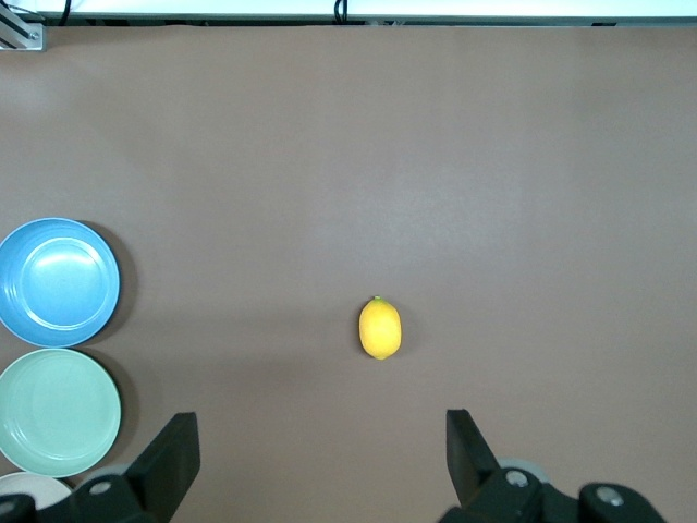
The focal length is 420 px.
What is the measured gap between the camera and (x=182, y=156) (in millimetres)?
654

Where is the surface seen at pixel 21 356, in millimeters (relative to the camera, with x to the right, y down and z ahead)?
(-521, 148, 659)

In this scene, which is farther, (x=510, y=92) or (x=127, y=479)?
(x=510, y=92)

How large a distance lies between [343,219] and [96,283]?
397 mm

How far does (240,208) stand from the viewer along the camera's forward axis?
25.79 inches

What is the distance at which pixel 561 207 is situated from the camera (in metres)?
0.651

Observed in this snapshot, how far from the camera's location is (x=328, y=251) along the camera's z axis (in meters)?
0.655

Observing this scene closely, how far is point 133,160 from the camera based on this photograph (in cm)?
65.5

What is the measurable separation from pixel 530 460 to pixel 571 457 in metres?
0.064

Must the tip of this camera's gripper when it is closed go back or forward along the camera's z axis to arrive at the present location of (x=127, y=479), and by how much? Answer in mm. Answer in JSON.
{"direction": "back", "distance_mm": 53}

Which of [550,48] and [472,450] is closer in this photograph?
[472,450]

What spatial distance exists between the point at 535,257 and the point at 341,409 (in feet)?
1.258

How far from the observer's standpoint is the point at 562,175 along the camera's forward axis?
0.651 m

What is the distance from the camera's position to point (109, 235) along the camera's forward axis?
2.155ft

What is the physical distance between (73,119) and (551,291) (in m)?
0.795

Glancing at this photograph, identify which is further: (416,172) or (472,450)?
(416,172)

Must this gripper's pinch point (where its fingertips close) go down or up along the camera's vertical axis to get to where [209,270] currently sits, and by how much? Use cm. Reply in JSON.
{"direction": "up", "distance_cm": 4.8}

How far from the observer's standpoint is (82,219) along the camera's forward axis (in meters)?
0.656

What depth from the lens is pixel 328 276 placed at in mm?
656

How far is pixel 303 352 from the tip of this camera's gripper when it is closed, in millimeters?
505

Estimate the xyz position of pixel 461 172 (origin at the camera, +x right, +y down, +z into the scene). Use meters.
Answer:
(0.170, -0.140, 0.652)

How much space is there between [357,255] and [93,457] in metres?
0.517

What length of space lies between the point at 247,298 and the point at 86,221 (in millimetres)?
281

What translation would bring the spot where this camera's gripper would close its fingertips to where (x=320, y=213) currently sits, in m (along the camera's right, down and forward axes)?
(-0.036, -0.138, 0.491)

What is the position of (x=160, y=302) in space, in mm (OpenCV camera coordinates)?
(-299, 61, 658)
